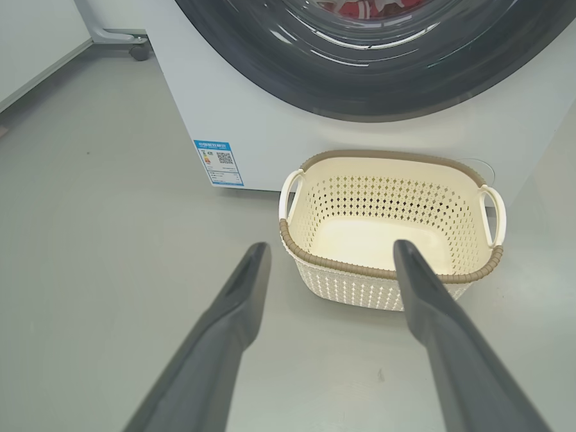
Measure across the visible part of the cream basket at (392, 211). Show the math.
Actual span ≈ 24.0 cm
Endpoints: (383, 309), (398, 152)
Apparent span = √((398 - 383)² + (309 - 152)²) = 158 px
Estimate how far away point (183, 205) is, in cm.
62.3
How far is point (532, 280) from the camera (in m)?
0.511
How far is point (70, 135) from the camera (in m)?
0.778
